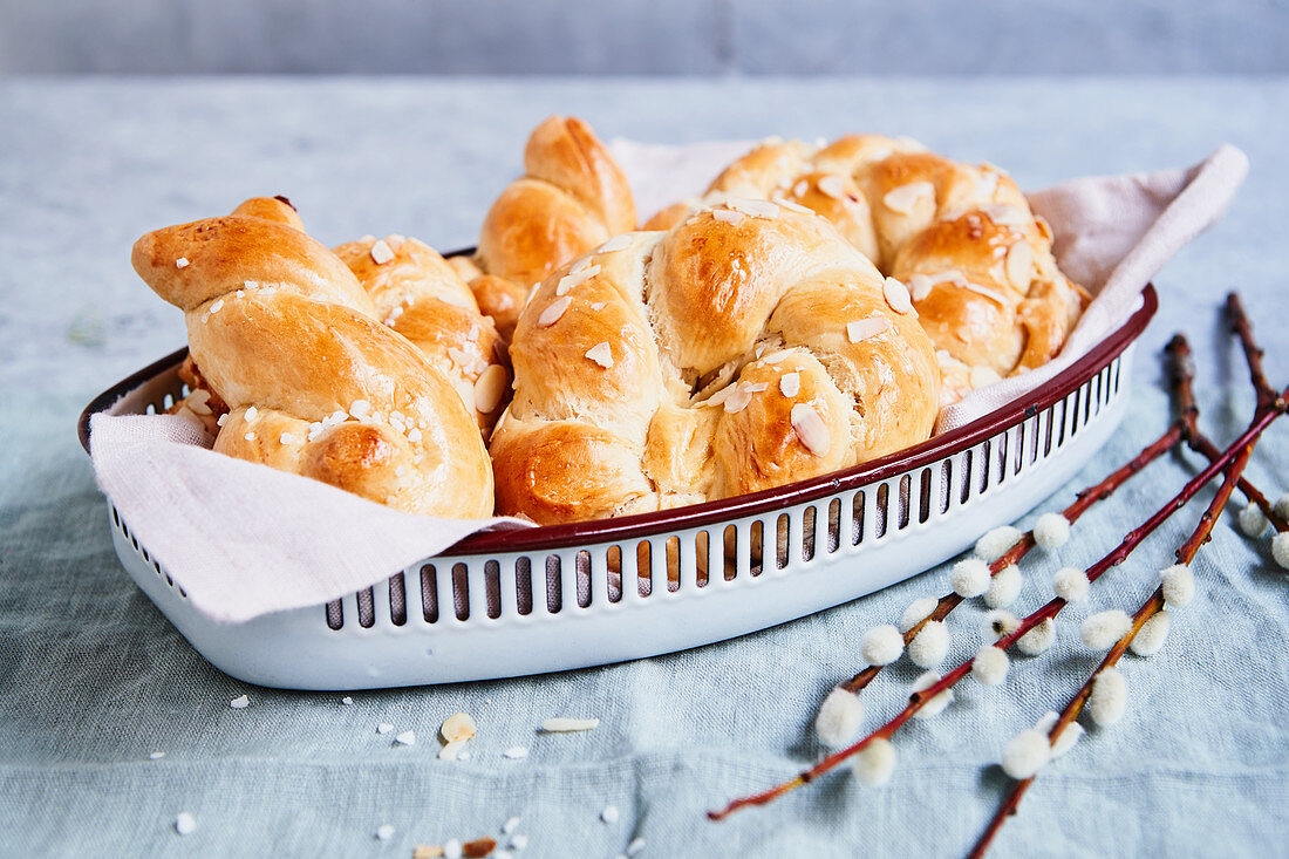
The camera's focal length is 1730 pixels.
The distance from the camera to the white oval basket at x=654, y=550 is 48 cm.
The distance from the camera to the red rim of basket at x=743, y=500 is 47 cm.
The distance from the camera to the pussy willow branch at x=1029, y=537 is 55 cm.
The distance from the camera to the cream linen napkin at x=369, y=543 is 45 cm.
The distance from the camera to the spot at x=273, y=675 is 49 cm.
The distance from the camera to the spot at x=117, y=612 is 54 cm.
